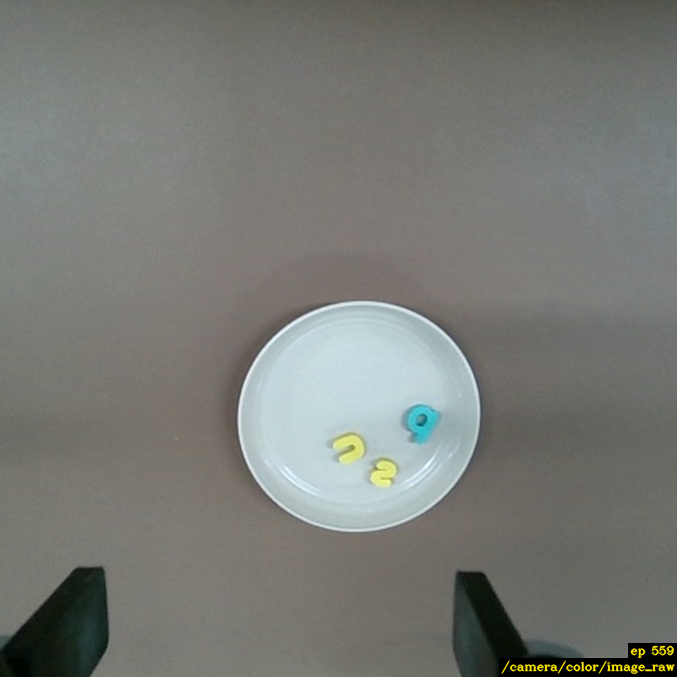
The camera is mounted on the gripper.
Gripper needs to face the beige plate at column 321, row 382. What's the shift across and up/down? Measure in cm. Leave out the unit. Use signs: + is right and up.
[1.1, 1.0]
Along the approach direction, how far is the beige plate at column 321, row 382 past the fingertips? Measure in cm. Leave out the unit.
33.3
